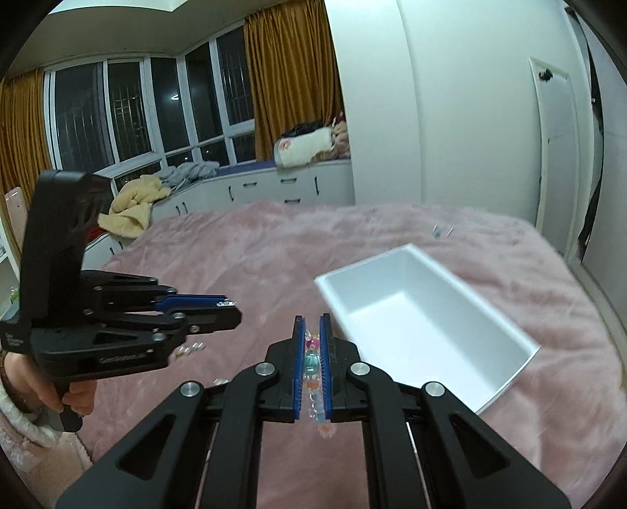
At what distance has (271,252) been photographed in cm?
61.7

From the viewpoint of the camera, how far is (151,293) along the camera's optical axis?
0.494 feet

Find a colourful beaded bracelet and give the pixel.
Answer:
(313, 369)

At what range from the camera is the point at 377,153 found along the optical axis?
1.168m

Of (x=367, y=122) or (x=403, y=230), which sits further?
(x=367, y=122)

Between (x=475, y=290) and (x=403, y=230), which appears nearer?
(x=475, y=290)

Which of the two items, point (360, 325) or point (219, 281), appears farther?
point (219, 281)

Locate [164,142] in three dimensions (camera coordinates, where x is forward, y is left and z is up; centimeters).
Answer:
(209.6, 167.8, 133.1)

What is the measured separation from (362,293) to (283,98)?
211.4 centimetres

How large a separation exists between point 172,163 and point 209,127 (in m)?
0.623

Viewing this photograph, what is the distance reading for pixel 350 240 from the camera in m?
0.636

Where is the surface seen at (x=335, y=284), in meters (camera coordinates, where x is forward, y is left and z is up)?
(0.393, -0.036, -0.040)

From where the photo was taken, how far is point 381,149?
115.4 cm

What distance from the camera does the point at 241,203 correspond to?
1.993 meters

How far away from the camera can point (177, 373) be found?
325 mm

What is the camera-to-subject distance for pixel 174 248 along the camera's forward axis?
0.789m

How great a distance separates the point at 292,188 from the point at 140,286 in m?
1.728

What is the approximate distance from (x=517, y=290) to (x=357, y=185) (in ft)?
3.533
